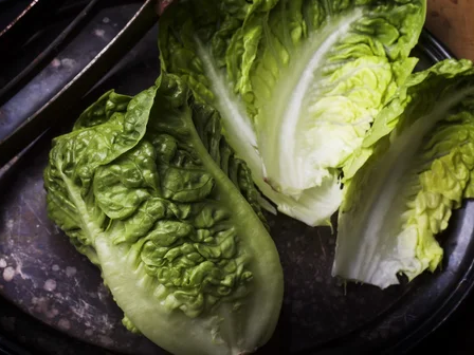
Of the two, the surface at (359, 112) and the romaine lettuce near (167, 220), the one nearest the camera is the romaine lettuce near (167, 220).
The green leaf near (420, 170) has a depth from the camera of five hundred ten millimetres.
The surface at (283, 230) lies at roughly five hundred eight millimetres from the camera.
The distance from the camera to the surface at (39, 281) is four hundred eighty-eight millimetres.
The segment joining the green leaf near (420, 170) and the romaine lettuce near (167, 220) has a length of one hundred forty-seven millimetres.
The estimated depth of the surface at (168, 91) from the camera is four hundred forty-eight millimetres.
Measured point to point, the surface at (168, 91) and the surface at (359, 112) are one hundred twelve millimetres apart.
